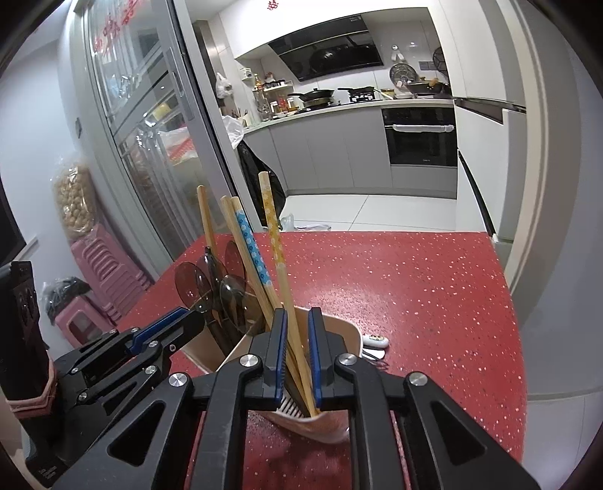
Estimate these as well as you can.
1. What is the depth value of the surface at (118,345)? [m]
0.121
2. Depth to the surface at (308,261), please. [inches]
17.0
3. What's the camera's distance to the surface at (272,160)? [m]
2.067
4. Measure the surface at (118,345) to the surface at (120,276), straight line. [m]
1.405
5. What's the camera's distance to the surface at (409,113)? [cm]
123.9
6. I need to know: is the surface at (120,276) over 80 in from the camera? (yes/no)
no
